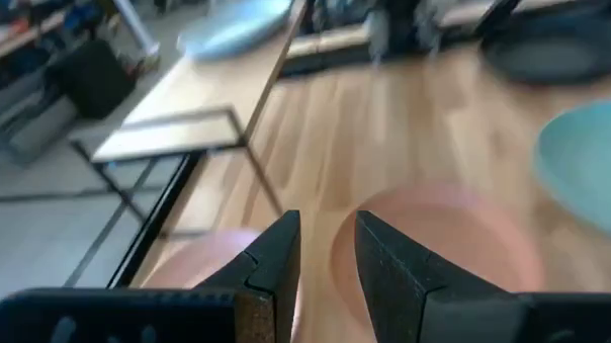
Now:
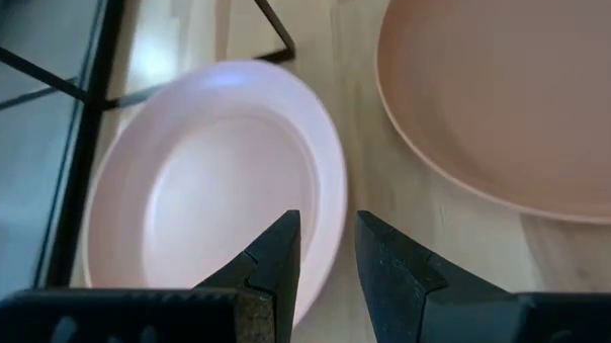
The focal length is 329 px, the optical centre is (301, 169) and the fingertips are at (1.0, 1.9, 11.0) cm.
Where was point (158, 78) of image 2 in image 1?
[201, 224]
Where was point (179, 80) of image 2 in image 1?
[217, 233]
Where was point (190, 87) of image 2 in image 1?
[221, 239]
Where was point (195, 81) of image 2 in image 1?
[226, 236]
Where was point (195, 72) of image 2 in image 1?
[228, 231]
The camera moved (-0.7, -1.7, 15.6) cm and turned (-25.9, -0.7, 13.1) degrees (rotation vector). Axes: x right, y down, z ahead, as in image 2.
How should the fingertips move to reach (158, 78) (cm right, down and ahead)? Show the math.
In image 1: (201, 224)
Lens distortion: small
Corrected for the turn = (201, 224) rotated by (25.9, 0.7, -13.1) degrees = (202, 95)
Parallax in x = 202 − 158 = 44 px
Pixels from centre = 202 − 301 = -99 px
Depth = (focal length × move right − pixels from centre × move ahead) ÷ parallax = (329 × (-0.7) − (-99) × 15.6) ÷ 44 = (-230.3 − (-1544.4)) ÷ 44 = 1314.1 ÷ 44 = 29.9 cm
Right of the camera ≈ -13.1 cm
Down from the camera ≈ -8.3 cm
Offset = (right, down, depth) − fingertips = (-13.1, -8.3, 29.9) − (1.0, 1.9, 11.0) = (-14.1, -10.2, 18.9) cm
Between the fingers? no
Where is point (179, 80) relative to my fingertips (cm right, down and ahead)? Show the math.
In image 1: (217, 233)
Lens distortion: small
Corrected for the turn = (217, 233) rotated by (25.9, 0.7, -13.1) degrees = (221, 100)
Parallax in x = 221 − 179 = 42 px
Pixels from centre = 221 − 301 = -80 px
Depth = (focal length × move right − pixels from centre × move ahead) ÷ parallax = (329 × (-0.7) − (-80) × 15.6) ÷ 42 = (-230.3 − (-1248)) ÷ 42 = 1017.7 ÷ 42 = 24.2 cm
Right of the camera = (x − centre x) × depth ÷ focal length = (179 − 301) × 24.2 ÷ 329 = -9.0 cm
Down from the camera = (y − centre y) × depth ÷ focal length = (80 − 169) × 24.2 ÷ 329 = -6.5 cm
Offset = (right, down, depth) − fingertips = (-9.0, -6.5, 24.2) − (1.0, 1.9, 11.0) = (-10.0, -8.4, 13.2) cm
Between the fingers? no
